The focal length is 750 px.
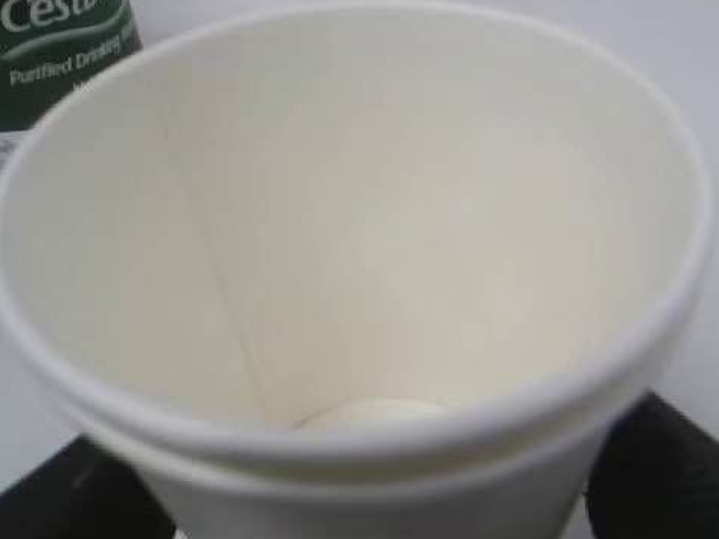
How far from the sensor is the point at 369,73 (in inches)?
4.47

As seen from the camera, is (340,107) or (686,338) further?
(686,338)

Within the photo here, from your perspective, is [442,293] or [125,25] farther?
[125,25]

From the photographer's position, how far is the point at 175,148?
0.107 meters

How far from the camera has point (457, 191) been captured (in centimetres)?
12.0

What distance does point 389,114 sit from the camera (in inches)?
4.61

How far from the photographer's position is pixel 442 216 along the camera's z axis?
0.407 ft

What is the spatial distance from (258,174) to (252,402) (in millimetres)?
45

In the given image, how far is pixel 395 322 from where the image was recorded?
0.458 ft

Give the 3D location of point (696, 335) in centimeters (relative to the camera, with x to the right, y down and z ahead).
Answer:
(7.9, 1.5, 17.2)

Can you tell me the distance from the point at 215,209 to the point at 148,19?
0.244 meters

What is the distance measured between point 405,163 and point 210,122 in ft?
0.104

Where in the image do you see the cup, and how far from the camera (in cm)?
(358, 238), 12.9 cm

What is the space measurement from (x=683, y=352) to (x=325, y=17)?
0.114 metres

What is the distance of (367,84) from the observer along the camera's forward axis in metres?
0.115

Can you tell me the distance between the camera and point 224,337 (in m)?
0.125

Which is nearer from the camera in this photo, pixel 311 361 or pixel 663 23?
pixel 311 361

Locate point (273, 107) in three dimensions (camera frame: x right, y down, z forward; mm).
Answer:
(-13, -24, 113)
